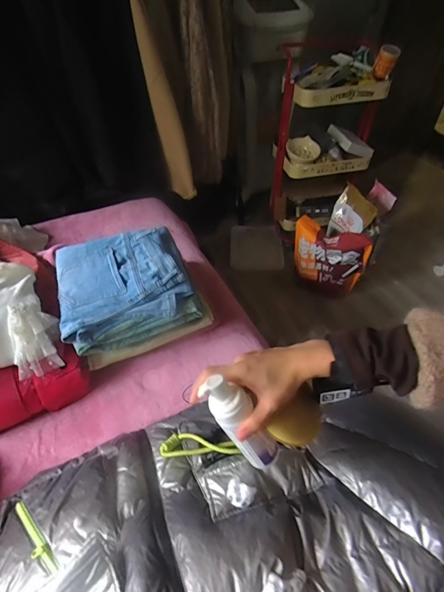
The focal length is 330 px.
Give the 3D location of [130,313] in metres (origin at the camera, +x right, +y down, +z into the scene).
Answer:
(-0.184, 0.034, 0.668)

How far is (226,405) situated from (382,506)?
0.875 feet

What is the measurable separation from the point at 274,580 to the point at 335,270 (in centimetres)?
119.9

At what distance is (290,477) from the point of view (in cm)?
48.0

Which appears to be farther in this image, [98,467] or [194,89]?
[194,89]

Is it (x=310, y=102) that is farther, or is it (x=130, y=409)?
(x=310, y=102)

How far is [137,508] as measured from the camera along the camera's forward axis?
469mm

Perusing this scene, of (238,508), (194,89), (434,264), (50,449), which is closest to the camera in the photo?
(238,508)

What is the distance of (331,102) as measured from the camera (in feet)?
4.233

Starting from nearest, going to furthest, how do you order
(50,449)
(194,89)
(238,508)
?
(238,508)
(50,449)
(194,89)

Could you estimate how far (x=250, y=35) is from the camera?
55.24 inches

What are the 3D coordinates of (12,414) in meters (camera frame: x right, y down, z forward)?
(-0.394, 0.224, 0.624)

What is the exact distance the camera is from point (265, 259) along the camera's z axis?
1.682m

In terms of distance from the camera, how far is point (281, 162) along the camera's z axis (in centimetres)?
151.6

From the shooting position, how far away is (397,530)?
1.365 feet

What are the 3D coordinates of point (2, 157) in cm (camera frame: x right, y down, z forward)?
(-71.2, -44.9, 107.4)

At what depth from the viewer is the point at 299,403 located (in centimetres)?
42.4

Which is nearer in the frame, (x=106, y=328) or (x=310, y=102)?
(x=106, y=328)

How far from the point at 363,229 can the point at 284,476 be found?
1104mm

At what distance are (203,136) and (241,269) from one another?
0.624 metres

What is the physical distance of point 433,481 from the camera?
1.520 ft

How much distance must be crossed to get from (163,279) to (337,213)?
3.652ft

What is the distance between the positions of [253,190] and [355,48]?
895 mm
